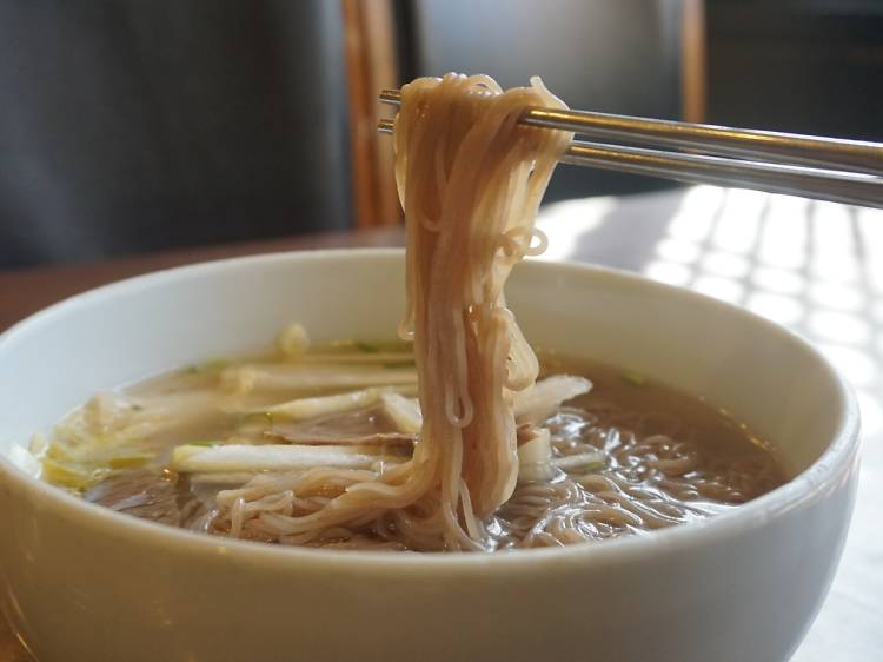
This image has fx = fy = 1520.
how long is the thing, the noodle strand lifted
Give it in cm.
Answer:
About 10.0 cm.
